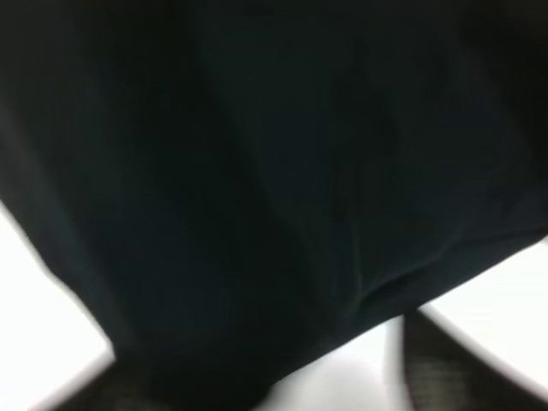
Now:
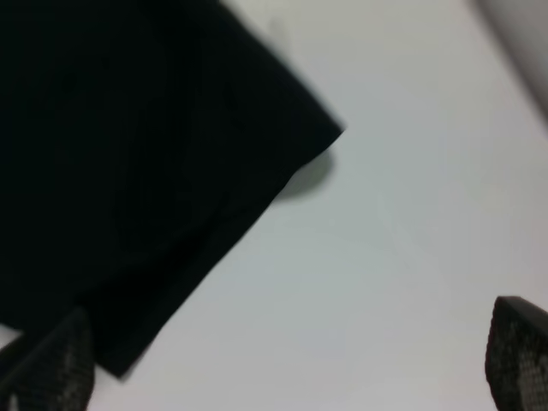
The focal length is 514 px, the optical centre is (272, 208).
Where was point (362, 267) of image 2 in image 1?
out of view
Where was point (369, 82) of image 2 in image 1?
out of view
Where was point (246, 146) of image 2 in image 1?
[501, 156]
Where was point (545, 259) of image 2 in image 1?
out of view
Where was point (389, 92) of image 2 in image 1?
out of view
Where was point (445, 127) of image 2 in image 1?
out of view
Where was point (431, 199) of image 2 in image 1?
out of view
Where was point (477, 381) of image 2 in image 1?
out of view
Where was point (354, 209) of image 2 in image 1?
out of view
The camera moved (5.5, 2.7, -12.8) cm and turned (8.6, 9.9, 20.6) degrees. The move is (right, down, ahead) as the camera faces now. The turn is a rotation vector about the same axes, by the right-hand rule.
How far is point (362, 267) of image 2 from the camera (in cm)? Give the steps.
Same point in image 1: out of view, so can't triangulate
Depth by eye ≈ 34.1 cm
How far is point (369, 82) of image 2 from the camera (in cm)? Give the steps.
Same point in image 1: out of view, so can't triangulate
Depth by eye ≈ 34.8 cm
